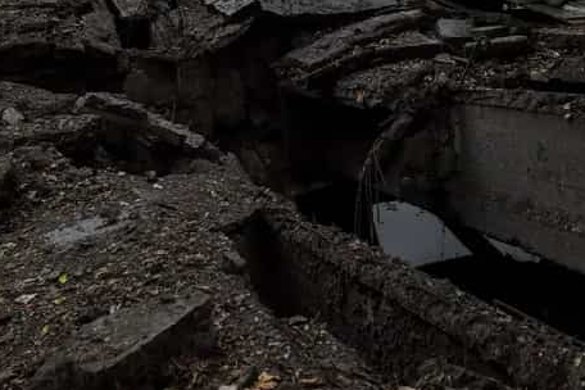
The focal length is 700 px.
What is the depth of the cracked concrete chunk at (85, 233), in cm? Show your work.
Endpoints: (44, 243), (126, 221)
Physical span: about 38.7 cm
Span in the image = sqrt((126 - 44)^2 + (243 - 221)^2) = 85 px
Depth = focal length * physical span / span in the image = 700 * 38.7 / 85 = 318.7 cm
